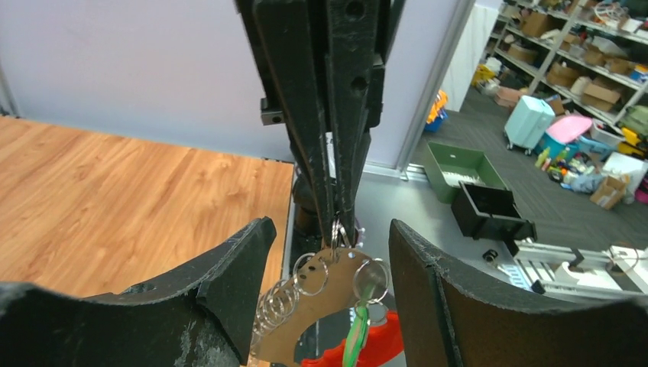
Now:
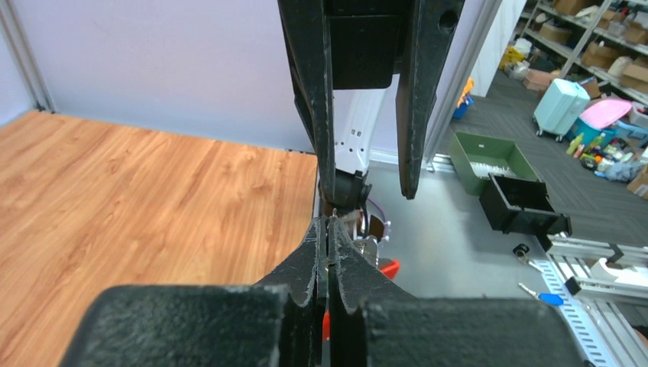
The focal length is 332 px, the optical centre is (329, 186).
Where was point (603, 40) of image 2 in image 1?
[565, 61]
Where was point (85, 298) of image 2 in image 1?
hidden
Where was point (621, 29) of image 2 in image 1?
[581, 51]
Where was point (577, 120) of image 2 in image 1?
[544, 135]
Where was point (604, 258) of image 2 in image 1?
[566, 262]
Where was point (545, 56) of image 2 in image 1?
[513, 75]
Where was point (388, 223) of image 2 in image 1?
[362, 230]
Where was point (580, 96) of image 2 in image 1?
[546, 112]
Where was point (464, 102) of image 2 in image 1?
[439, 116]
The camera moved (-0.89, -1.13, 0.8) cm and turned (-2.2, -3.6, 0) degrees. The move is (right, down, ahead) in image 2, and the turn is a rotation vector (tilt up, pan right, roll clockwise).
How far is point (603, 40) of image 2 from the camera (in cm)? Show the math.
In image 1: (565, 61)
Lens distortion: small
With the camera's turn undone = (565, 61) rotated by (2.2, 3.6, 0) degrees = (602, 40)
Disparity in x = 602 - 603 = -1 px, too small to triangulate
Estimated depth: about 397.1 cm
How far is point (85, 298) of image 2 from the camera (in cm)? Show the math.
In image 1: hidden, so can't triangulate
Estimated depth: about 46.8 cm
